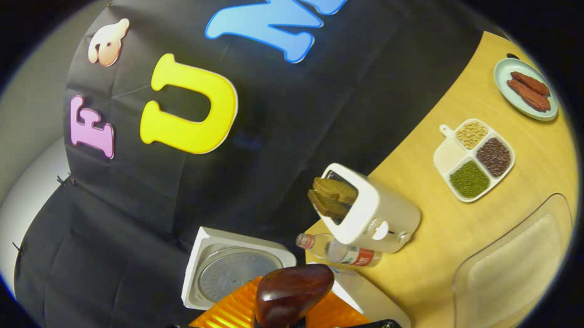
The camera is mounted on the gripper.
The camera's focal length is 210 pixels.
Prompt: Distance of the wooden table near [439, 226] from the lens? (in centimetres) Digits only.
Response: 30.3

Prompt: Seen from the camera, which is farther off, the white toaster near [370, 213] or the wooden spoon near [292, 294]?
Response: white toaster

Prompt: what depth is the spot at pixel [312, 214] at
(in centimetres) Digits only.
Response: 73.9

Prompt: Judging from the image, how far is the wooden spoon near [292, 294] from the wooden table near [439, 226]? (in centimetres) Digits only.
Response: 38.3

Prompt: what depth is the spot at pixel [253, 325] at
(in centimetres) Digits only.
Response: 6.5

